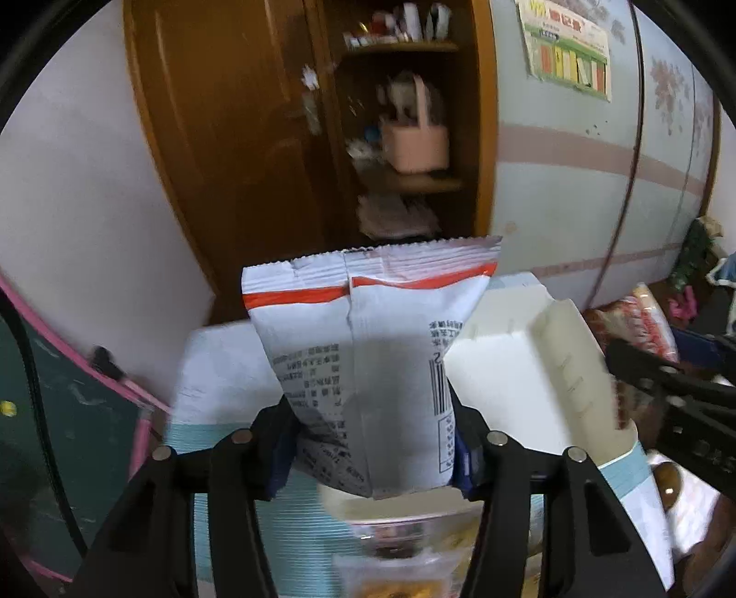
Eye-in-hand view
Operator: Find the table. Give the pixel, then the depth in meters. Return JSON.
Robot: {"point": [221, 382], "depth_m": 0.38}
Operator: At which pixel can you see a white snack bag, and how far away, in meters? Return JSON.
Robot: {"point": [368, 364], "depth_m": 0.07}
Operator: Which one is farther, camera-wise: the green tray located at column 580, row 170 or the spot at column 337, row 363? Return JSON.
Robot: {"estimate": null}
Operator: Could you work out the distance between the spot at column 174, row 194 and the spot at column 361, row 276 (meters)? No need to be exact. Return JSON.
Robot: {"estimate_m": 1.49}
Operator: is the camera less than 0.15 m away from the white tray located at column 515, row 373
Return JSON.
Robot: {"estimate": false}
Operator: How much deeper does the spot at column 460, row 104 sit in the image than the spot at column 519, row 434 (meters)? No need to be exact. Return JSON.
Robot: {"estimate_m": 0.30}
